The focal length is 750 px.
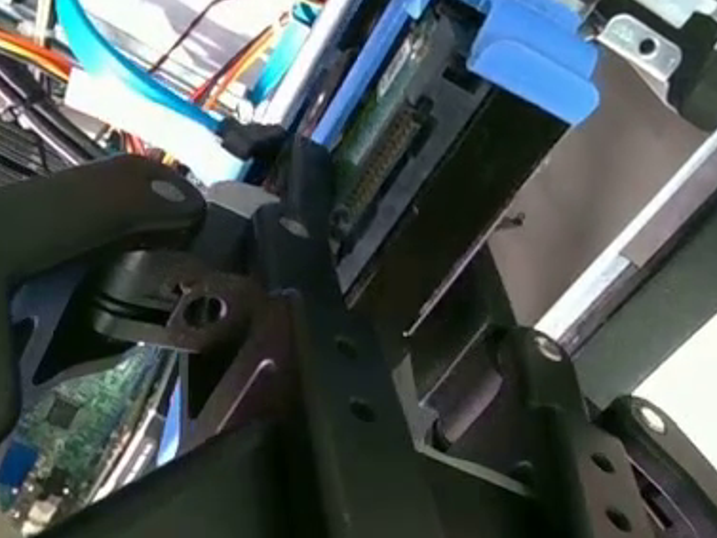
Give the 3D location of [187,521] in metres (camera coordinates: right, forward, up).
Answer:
(-0.015, 0.067, -0.023)

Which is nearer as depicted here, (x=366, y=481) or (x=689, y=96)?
(x=366, y=481)

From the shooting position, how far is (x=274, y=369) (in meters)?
0.090

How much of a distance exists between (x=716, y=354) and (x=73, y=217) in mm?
374

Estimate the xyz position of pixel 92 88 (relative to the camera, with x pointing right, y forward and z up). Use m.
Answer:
(-0.047, 0.131, 0.032)

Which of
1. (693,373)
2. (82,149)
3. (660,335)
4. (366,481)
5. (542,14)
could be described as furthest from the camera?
(693,373)

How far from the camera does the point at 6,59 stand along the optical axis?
23.9 centimetres

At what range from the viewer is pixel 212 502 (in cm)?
7.0

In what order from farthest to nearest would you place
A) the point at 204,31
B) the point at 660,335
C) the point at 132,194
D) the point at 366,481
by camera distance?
1. the point at 204,31
2. the point at 660,335
3. the point at 132,194
4. the point at 366,481

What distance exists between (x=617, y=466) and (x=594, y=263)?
0.264 feet

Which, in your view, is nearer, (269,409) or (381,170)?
(269,409)

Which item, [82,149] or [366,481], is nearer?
[366,481]

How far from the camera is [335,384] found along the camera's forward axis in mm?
83

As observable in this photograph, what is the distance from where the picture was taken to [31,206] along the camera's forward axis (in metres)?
0.089

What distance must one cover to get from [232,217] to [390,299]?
3.6 centimetres

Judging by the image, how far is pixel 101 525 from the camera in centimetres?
6.3

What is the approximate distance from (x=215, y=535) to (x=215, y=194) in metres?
0.062

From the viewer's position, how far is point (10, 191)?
9.0cm

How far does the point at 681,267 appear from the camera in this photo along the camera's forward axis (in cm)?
16.0

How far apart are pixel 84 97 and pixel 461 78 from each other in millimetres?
66

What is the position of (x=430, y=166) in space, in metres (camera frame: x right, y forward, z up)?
(0.012, 0.128, 0.017)

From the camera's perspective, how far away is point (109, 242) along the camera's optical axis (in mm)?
91

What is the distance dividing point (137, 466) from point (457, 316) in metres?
0.234
